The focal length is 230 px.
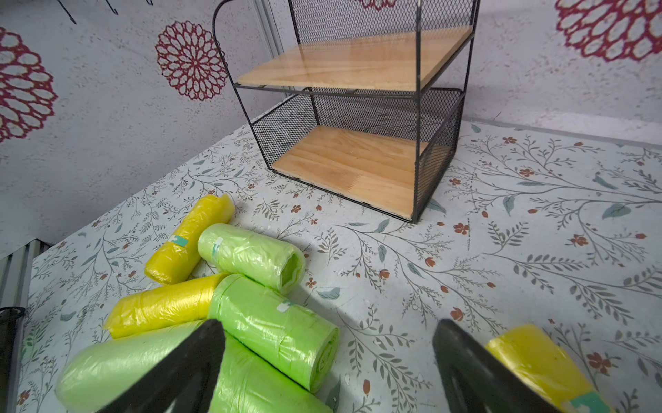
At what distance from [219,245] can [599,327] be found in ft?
1.248

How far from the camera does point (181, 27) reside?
56.8 cm

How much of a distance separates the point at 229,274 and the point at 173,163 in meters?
0.519

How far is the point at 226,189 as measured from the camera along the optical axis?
0.468 metres

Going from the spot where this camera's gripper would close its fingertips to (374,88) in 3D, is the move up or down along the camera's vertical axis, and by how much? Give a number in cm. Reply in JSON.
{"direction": "up", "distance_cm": 15.4}

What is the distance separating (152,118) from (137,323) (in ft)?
1.710

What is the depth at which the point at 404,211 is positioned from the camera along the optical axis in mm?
305

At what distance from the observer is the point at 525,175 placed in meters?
0.316

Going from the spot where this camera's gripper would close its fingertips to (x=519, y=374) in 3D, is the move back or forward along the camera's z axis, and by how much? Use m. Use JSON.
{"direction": "forward", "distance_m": 0.060}

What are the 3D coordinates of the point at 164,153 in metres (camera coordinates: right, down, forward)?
(-0.447, -0.125, 0.632)

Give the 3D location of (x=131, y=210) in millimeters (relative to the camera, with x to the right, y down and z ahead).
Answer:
(-426, 17, 500)

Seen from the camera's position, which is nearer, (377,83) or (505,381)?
(505,381)

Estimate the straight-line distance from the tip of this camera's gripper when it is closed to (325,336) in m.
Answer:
0.113

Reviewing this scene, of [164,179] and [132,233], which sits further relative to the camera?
[164,179]

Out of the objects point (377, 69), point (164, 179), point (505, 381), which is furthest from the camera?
point (164, 179)

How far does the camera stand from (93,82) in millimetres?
496

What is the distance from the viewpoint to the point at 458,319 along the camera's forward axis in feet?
0.722

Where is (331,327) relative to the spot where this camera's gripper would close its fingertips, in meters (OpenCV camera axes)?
(0.002, 0.053, 0.109)

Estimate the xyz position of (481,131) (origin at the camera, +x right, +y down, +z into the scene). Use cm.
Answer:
(26.8, -11.5, 40.3)

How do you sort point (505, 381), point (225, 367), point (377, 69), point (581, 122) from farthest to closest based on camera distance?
point (581, 122)
point (377, 69)
point (225, 367)
point (505, 381)

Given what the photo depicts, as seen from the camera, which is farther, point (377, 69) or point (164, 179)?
point (164, 179)

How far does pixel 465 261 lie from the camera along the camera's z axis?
25.5 centimetres

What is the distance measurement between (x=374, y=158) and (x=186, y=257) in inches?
12.52

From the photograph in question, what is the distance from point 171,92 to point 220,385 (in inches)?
26.01

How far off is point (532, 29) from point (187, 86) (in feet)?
2.419

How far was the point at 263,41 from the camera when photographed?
2.349 feet

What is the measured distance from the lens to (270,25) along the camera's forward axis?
692 millimetres
